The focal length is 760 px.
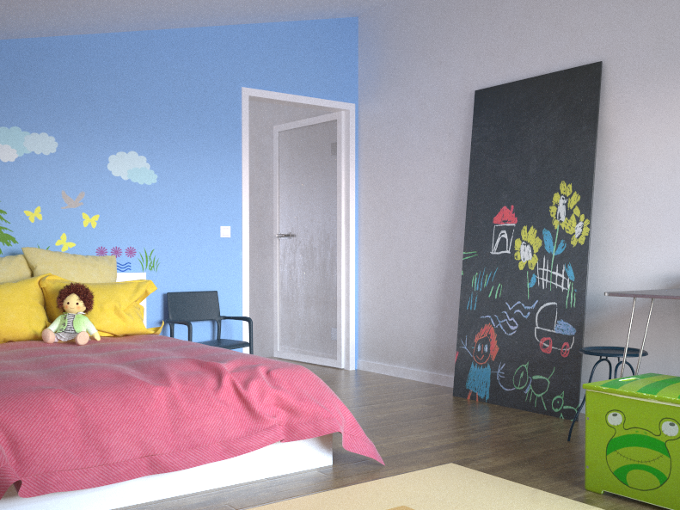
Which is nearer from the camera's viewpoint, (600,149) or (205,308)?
(600,149)

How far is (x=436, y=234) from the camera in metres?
5.42

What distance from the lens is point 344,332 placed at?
20.1ft

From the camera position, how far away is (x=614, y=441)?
287 centimetres

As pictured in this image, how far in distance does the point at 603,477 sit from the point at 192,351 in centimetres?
189

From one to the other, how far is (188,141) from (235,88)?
1.82ft

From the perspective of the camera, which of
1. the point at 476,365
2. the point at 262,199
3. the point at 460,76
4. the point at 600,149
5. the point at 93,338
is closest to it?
the point at 93,338

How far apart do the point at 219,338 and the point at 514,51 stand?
2.73 meters

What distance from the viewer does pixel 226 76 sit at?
542 centimetres

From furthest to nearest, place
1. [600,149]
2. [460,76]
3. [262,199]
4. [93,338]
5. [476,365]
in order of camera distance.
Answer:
[262,199]
[460,76]
[476,365]
[600,149]
[93,338]

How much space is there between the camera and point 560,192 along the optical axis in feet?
14.6

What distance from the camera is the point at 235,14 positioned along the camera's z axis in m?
5.10

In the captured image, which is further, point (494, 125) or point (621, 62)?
point (494, 125)

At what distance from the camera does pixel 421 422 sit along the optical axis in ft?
13.7

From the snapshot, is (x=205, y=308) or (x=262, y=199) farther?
(x=262, y=199)

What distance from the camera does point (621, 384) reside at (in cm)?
297

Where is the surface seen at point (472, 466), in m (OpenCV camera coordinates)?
(0.58, 0.92, 3.30)

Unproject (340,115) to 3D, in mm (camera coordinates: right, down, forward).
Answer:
(6, -1114, 6123)

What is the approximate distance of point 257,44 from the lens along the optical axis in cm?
557

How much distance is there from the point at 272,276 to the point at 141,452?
4465mm

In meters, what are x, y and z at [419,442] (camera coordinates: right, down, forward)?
(0.39, 0.92, 3.73)

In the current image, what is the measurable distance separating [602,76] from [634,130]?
388 millimetres

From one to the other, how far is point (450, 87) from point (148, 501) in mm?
3577
